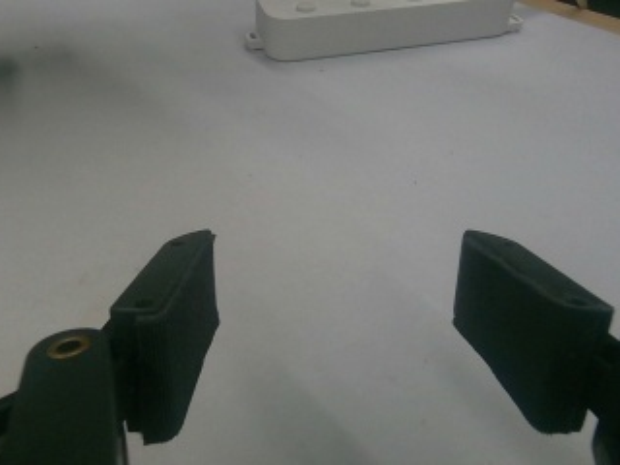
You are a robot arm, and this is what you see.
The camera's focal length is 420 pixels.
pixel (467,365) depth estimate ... 15.3 cm
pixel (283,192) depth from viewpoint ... 21.2 cm
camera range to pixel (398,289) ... 17.4 cm
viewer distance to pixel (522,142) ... 25.0 cm
